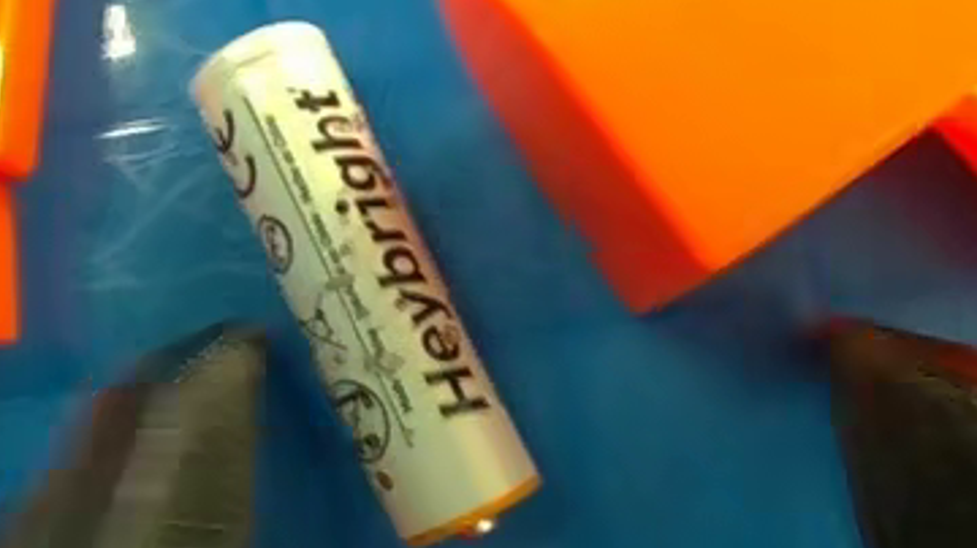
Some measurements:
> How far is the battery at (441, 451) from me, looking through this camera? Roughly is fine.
9 centimeters from the camera.
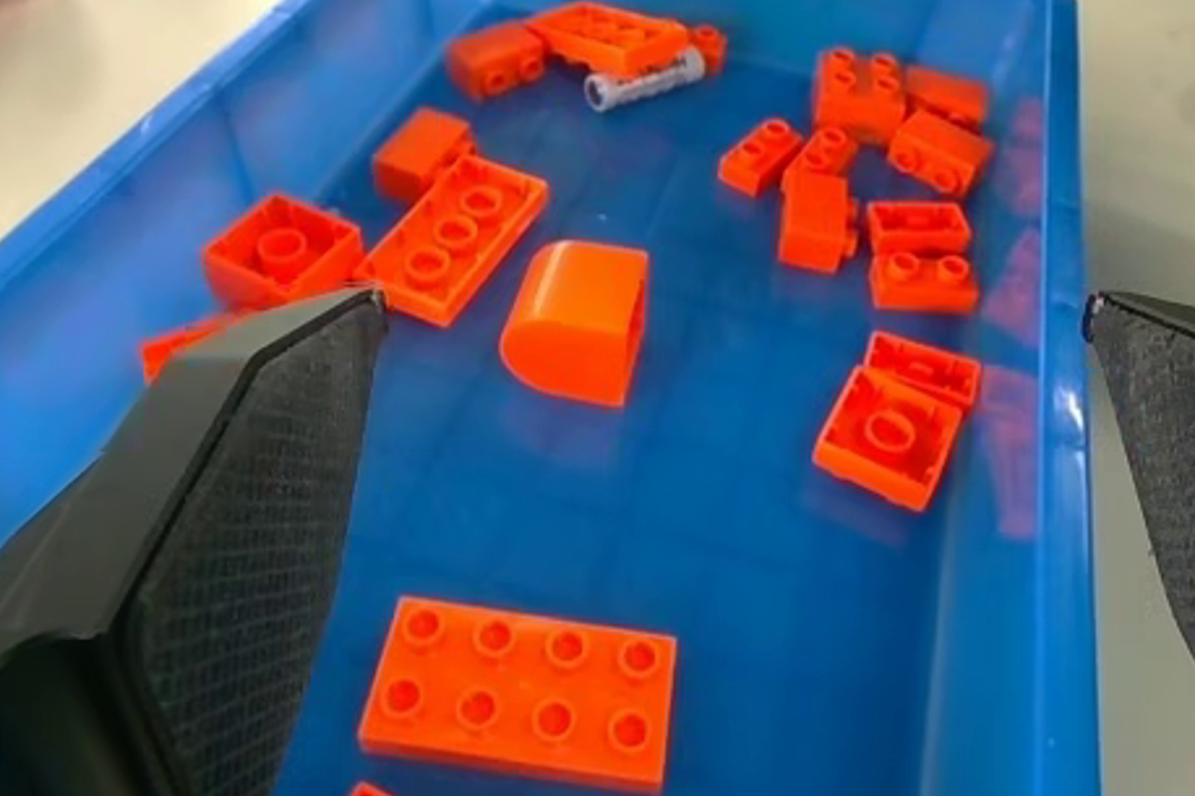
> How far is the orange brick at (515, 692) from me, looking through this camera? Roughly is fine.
20 centimeters from the camera.
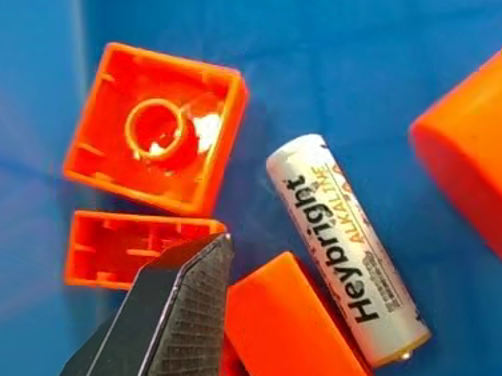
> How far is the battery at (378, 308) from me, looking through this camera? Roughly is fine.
11 centimeters from the camera.
